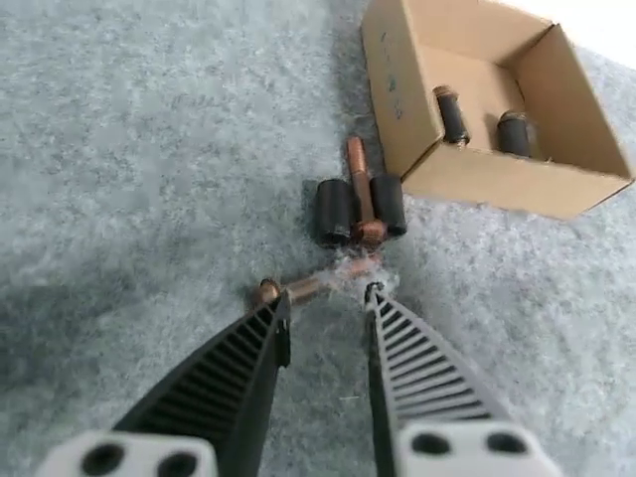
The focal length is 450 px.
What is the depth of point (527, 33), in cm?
35.6
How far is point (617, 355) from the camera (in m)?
0.268
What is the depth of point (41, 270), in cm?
17.9
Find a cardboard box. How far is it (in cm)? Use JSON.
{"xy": [507, 60], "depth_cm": 37.8}
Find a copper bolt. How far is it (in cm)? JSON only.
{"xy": [370, 231], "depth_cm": 23.2}
